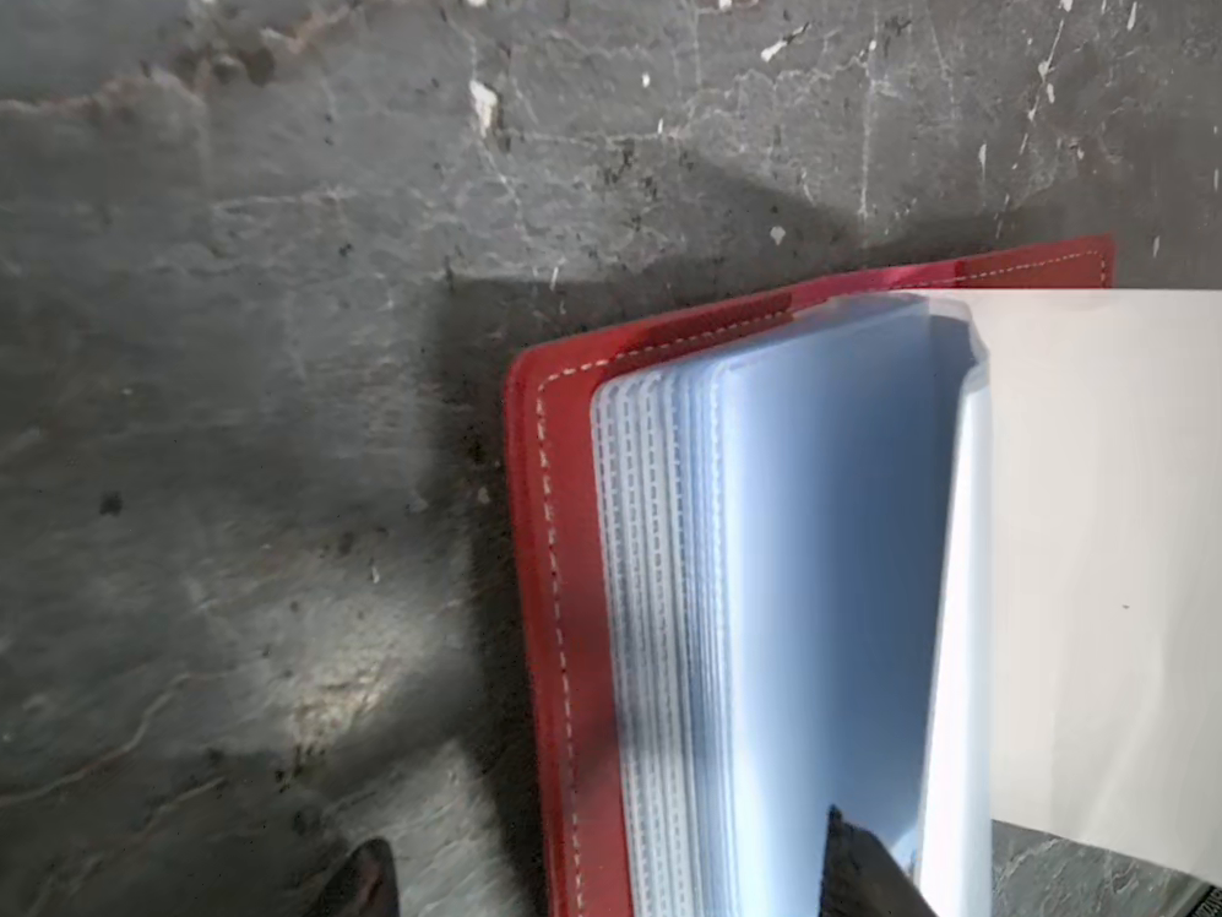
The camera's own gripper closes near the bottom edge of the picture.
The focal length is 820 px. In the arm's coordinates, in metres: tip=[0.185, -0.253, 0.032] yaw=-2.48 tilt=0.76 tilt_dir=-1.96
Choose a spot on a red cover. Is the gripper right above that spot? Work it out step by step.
Red cover: at (549, 386)
Going straight down, the gripper lands at: (530, 836)
Offset right in the image ≈ 0.001 m
Offset up in the image ≈ 0.055 m
Image right, in the arm's axes = (cos(yaw), sin(yaw)) = (cos(-2.48), sin(-2.48)) = (-0.789, -0.614)
Image up, in the arm's axes = (-sin(yaw), cos(yaw)) = (0.614, -0.789)
Move = offset right × image right + offset up × image up = 0.001 × (-0.789, -0.614) + 0.055 × (0.614, -0.789) = (0.033, -0.044) m
Target = tip + move = (0.185, -0.253) + (0.033, -0.044) = (0.218, -0.297) m
Distance to move = √(0.033² + (-0.044)²) = 0.055 m
Lined up (within 0.02 m)? 0.055 ≥ 0.02, so no
